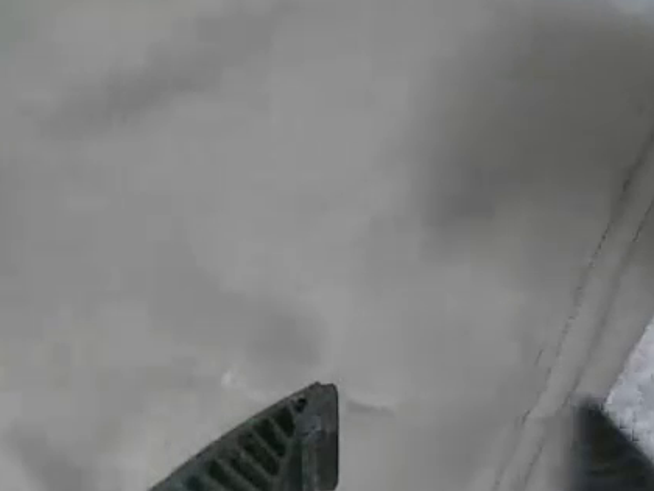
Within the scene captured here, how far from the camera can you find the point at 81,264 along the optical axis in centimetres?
19.9

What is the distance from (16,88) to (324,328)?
10.0 cm

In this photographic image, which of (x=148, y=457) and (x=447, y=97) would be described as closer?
(x=447, y=97)

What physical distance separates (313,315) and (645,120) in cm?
10.1

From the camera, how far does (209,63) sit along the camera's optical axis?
0.181 meters

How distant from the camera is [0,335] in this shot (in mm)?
207

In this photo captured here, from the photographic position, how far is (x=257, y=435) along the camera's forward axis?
0.115 metres

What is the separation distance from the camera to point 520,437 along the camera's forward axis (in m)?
0.200

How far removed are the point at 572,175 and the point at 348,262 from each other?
2.49 inches

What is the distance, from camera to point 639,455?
0.330ft

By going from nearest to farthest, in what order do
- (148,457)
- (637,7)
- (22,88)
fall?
(637,7) < (22,88) < (148,457)

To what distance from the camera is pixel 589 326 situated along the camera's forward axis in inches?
7.43

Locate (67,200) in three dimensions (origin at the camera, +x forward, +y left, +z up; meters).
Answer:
(0.194, 0.068, 0.012)

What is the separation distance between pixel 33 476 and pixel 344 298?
11.3 centimetres

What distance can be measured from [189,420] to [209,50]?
0.104 metres

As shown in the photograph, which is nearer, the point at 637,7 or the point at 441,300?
the point at 637,7

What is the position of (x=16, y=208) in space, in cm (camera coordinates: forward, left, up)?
(19.6, 8.2, 1.0)

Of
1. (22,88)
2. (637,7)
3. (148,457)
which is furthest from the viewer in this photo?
(148,457)

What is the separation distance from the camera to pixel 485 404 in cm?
19.8

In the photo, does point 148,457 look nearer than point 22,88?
No

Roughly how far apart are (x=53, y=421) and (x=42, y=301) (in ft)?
0.125

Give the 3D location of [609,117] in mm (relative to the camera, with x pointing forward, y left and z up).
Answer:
(174, -71, 32)

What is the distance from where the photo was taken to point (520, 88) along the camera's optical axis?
175 millimetres
